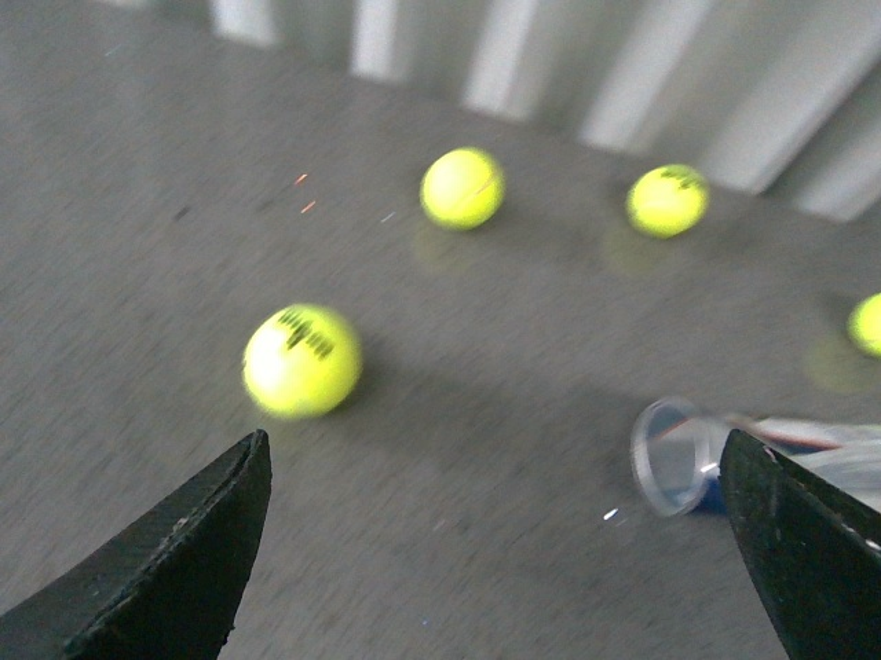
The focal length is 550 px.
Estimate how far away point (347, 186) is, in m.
0.50
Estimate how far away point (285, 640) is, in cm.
28.9
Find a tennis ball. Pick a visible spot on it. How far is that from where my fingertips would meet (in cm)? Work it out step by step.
Where the fingertips would meet: at (487, 454), depth ~ 10.2 cm
Tennis ball: at (300, 367), depth ~ 31.9 cm
Ahead = object depth - fingertip depth = 31.9 - 10.2 = 21.7 cm
Right of the fingertips ~ -8.9 cm
Down from the fingertips ~ -0.4 cm
Straight-line distance = sqrt(ahead**2 + right**2 + down**2) = sqrt(21.7**2 + (-8.9)**2 + (-0.4)**2) = 23.5 cm
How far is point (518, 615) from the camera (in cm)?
32.0
